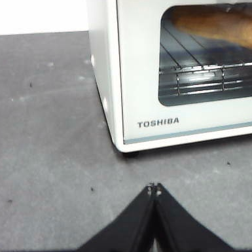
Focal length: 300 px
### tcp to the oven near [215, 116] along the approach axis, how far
That'd be 0.18 m.

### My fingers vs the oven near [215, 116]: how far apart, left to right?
I'd say 0.06 m to the right.

